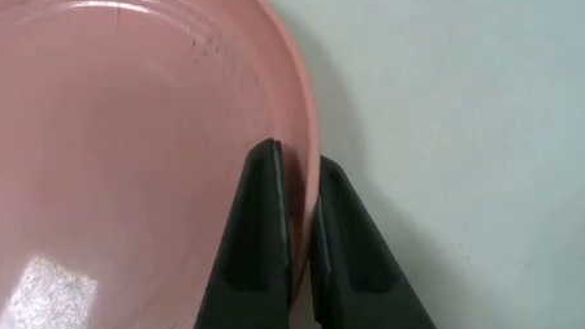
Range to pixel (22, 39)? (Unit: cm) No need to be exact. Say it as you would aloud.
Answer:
Sixteen centimetres.
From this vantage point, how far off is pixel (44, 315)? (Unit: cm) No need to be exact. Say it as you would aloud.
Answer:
Thirteen centimetres.
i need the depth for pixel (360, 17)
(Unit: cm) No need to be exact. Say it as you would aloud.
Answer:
Sixteen centimetres.
